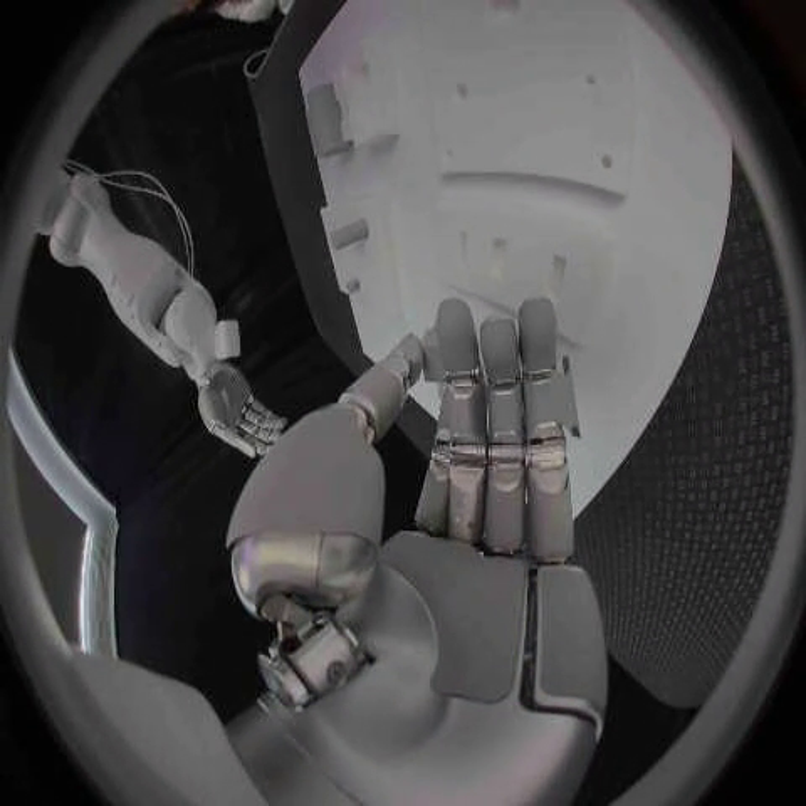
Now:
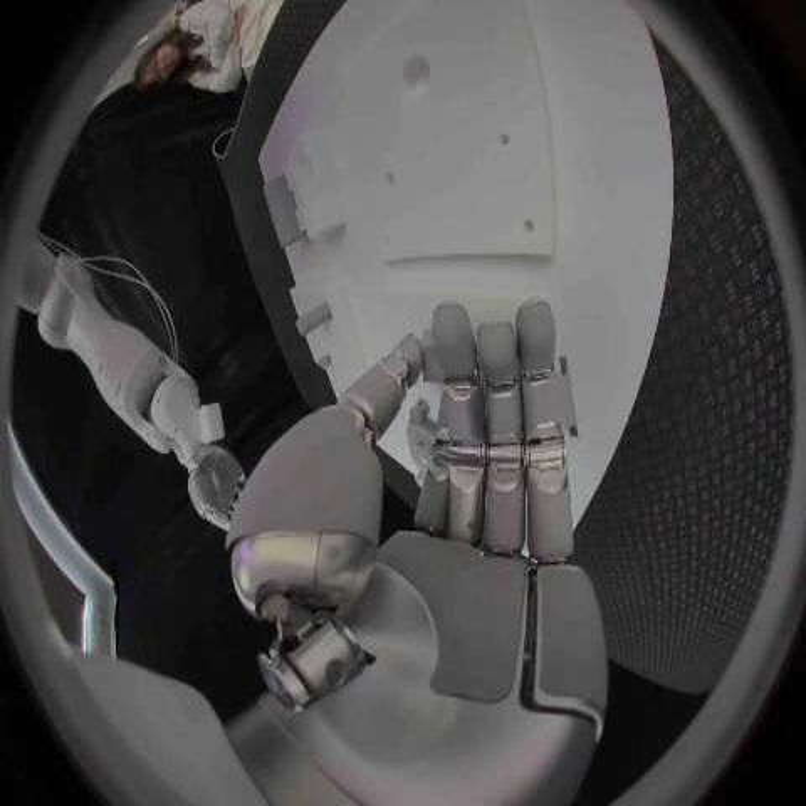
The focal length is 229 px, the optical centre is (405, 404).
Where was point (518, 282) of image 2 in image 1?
[585, 218]
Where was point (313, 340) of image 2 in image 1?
[341, 262]
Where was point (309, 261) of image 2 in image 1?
[349, 175]
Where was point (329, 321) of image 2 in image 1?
[365, 240]
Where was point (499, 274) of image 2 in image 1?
[567, 206]
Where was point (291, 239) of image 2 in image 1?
[331, 150]
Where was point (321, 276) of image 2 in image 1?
[360, 193]
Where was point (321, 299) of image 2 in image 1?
[358, 216]
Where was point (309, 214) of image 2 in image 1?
[359, 123]
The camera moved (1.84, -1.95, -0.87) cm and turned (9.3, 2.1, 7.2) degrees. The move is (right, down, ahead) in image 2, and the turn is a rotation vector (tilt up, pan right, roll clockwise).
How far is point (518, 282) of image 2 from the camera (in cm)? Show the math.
In image 1: (585, 218)
Lens distortion: too large to triangulate
Depth by eye ≈ 9.4 cm
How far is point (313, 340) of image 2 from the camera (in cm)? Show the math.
In image 1: (341, 262)
Lens distortion: too large to triangulate
Depth by eye ≈ 30.0 cm
